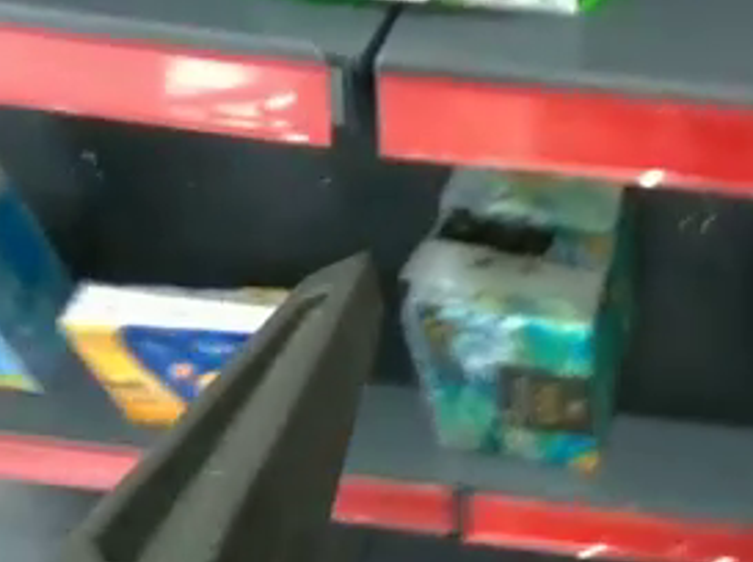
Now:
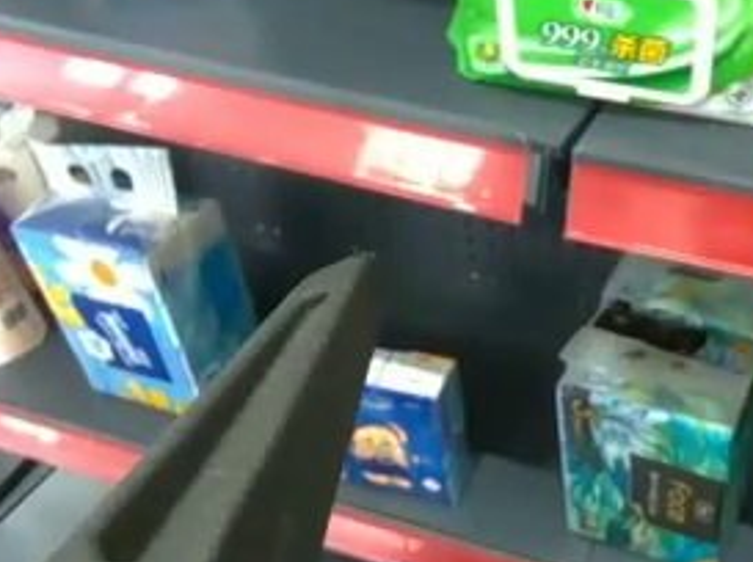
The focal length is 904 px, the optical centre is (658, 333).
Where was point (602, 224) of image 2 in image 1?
[420, 138]
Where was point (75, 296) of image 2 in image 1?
out of view
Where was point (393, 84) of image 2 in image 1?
[160, 2]
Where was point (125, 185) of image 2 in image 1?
out of view
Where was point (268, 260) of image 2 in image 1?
[69, 205]
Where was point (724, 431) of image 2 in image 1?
[582, 329]
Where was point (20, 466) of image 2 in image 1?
out of view
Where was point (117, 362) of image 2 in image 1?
out of view
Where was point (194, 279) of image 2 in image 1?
out of view
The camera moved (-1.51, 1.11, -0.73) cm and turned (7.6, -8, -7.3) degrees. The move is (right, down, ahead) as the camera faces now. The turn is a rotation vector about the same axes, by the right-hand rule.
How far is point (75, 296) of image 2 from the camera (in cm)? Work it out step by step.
In image 1: out of view, so can't triangulate
Estimated depth ≈ 71.5 cm
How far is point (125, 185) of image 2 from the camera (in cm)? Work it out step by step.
In image 1: out of view, so can't triangulate
Estimated depth ≈ 69.9 cm
